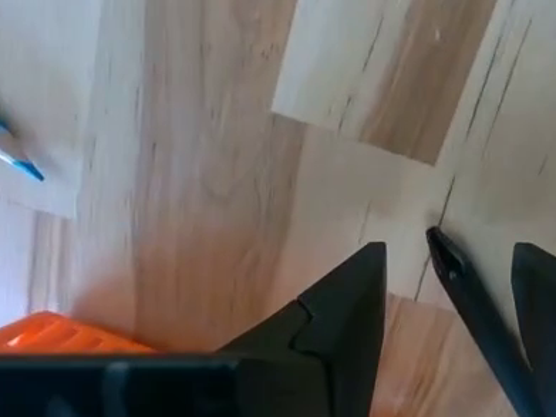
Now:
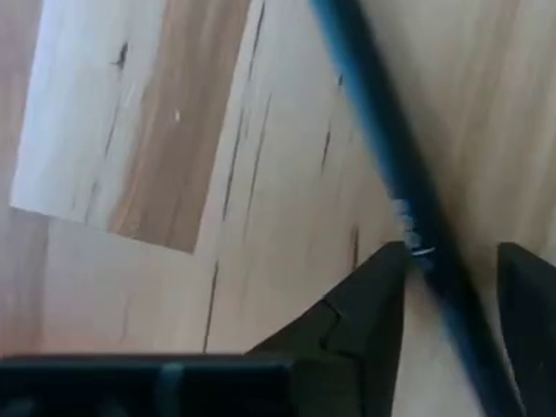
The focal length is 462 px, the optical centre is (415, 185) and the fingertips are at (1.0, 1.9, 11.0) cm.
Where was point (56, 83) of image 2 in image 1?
out of view
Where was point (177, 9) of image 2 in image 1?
out of view
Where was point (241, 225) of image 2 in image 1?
[481, 144]
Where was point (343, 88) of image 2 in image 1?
out of view
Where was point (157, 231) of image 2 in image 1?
[404, 142]
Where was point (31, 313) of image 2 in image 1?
[282, 209]
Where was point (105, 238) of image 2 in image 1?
[355, 146]
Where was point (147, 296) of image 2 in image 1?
[386, 201]
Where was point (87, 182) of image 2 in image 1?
[344, 93]
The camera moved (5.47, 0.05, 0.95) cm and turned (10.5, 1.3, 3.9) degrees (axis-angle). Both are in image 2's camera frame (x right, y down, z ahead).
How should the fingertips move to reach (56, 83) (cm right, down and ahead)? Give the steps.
Same point in image 1: out of view, so can't triangulate
Depth by eye: about 10.2 cm
Right of the camera = (x - centre x) * depth / focal length = (56 - 415) * 10.2 / 462 = -7.9 cm
Down from the camera = (y - centre y) * depth / focal length = (83 - 185) * 10.2 / 462 = -2.3 cm
Offset = (right, down, depth) - fingertips = (-7.9, -2.3, 10.2) - (1.0, 1.9, 11.0) = (-8.9, -4.2, -0.8) cm
Would closing now pinch that exact spot? no
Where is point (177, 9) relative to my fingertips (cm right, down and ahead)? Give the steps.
Same point in image 1: out of view, so can't triangulate
Depth by eye: about 10.0 cm
Right of the camera = (x - centre x) * depth / focal length = (177 - 415) * 10.0 / 462 = -5.2 cm
Down from the camera = (y - centre y) * depth / focal length = (9 - 185) * 10.0 / 462 = -3.8 cm
Offset = (right, down, depth) - fingertips = (-5.2, -3.8, 10.0) - (1.0, 1.9, 11.0) = (-6.2, -5.7, -1.0) cm
Would closing now pinch that exact spot? no
